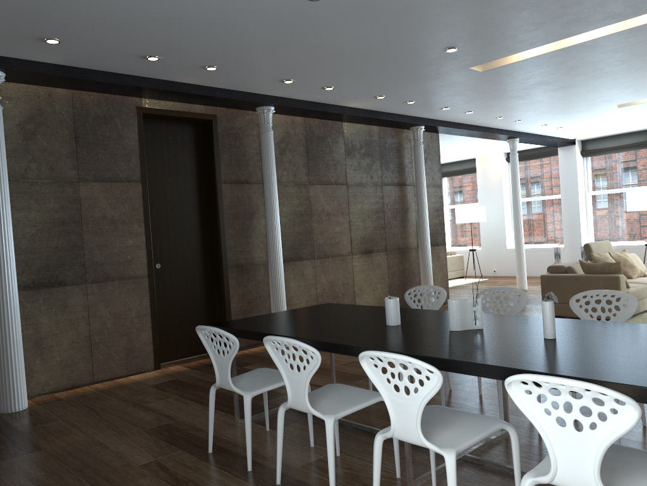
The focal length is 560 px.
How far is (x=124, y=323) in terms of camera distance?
5764 mm

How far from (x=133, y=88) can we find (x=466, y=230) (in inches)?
426

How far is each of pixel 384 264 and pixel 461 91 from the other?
9.13ft

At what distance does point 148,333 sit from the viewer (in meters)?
5.93

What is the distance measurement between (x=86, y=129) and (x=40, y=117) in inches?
16.9

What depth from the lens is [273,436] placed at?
3.76m

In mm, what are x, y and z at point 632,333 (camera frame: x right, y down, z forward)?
(1537, 448, 2790)

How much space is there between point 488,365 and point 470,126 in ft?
25.2

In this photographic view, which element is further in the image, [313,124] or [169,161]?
[313,124]

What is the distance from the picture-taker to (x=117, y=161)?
5771 millimetres

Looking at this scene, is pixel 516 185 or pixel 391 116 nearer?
pixel 391 116

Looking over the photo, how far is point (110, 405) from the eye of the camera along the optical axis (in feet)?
15.6

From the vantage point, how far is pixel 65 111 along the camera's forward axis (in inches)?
214

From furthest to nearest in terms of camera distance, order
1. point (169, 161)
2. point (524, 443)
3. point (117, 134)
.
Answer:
point (169, 161) → point (117, 134) → point (524, 443)

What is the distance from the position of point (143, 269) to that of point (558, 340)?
14.5ft

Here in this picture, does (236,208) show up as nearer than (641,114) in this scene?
Yes

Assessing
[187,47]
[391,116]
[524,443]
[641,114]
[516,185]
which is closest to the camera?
[524,443]

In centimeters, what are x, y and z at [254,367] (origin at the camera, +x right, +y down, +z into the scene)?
(-71, 129, 578)

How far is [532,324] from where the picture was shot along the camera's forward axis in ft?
10.5

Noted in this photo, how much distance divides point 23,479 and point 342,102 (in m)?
5.43

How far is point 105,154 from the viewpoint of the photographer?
5.69 metres

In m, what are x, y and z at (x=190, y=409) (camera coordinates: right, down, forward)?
(-1.07, 1.33, 4.50)

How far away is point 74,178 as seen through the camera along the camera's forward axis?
5.48 m
